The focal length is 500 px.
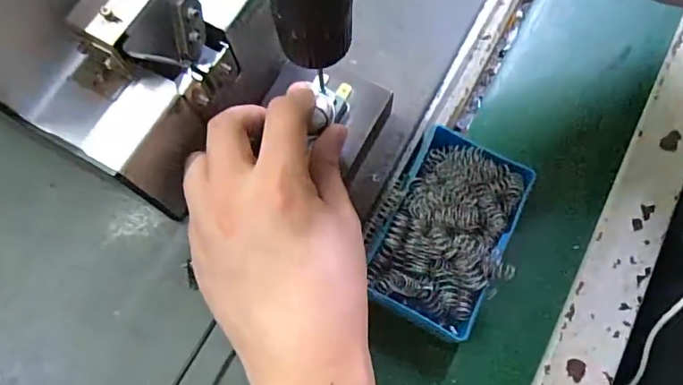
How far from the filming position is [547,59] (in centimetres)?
37.0

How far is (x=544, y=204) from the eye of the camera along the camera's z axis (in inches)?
13.16

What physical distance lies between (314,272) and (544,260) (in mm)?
176

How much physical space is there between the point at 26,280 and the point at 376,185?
0.209 metres

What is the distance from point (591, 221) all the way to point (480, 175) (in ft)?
0.280

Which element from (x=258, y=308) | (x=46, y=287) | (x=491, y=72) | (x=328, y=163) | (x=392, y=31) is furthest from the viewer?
(x=491, y=72)

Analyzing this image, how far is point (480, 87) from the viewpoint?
14.51 inches

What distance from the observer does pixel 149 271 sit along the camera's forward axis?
0.287 metres

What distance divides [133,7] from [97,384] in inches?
7.75

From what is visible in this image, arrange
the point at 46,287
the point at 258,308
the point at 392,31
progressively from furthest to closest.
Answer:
the point at 392,31 → the point at 46,287 → the point at 258,308

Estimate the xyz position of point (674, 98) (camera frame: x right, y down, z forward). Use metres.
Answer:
(0.231, -0.065, 0.347)

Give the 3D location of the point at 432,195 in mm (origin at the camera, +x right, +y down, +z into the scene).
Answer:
(53, 2, 294)

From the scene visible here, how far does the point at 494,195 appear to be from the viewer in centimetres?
29.8

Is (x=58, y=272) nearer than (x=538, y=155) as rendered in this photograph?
Yes

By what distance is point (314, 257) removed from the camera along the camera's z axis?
210mm

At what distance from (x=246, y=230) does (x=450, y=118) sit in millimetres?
190

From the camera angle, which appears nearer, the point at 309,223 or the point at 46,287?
the point at 309,223

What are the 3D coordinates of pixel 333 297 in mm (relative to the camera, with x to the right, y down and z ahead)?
(-3, 44, 208)

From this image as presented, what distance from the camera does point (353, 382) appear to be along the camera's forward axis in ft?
0.659

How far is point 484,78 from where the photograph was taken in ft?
1.215

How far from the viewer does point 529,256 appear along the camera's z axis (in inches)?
12.48

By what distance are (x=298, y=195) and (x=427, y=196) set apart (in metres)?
0.106

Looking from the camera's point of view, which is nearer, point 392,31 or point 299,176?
point 299,176
